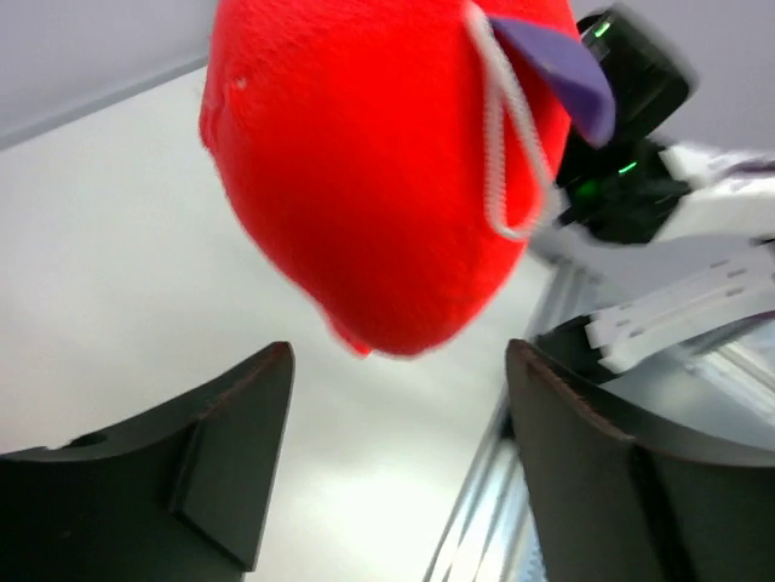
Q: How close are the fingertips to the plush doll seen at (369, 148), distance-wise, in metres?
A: Around 0.064 metres to the plush doll seen at (369, 148).
